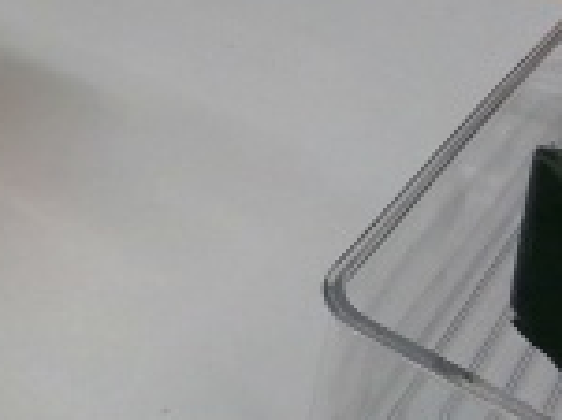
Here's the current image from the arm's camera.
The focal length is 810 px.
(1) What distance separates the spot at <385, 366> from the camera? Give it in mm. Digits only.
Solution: 143
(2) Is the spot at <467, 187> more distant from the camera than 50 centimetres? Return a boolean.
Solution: false
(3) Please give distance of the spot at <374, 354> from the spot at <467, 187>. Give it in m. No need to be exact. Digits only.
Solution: 0.08
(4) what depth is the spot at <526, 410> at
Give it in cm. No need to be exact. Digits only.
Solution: 13
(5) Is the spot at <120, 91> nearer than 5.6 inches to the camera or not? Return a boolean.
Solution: false
